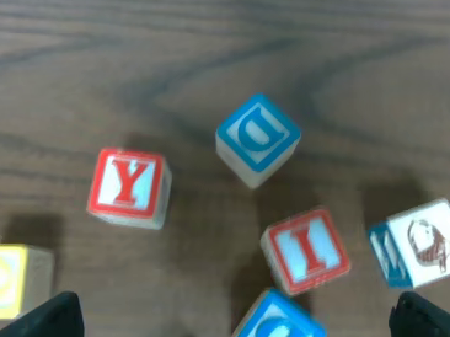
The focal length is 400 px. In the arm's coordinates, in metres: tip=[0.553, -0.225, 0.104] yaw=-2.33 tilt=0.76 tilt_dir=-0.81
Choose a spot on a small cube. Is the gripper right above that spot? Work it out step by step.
Small cube: at (423, 253)
Going straight down, the gripper lands at: (221, 309)
Error right in the picture ≈ 0.086 m
Error up in the picture ≈ 0.022 m
Picture right, in the arm's axes = (cos(yaw), sin(yaw)) = (cos(-2.33), sin(-2.33)) = (-0.688, -0.725)
Picture up, in the arm's axes = (-sin(yaw), cos(yaw)) = (0.725, -0.688)
Move = error right * picture right + error up * picture up = 0.086 * (-0.688, -0.725) + 0.022 * (0.725, -0.688) = (-0.043, -0.077) m
New position = tip + move = (0.553, -0.225) + (-0.043, -0.077) = (0.510, -0.302) m
Length of the move = sqrt((-0.043)^2 + (-0.077)^2) = 0.088 m
Lined up (within 0.02 m)? 0.088 >= 0.02, so no
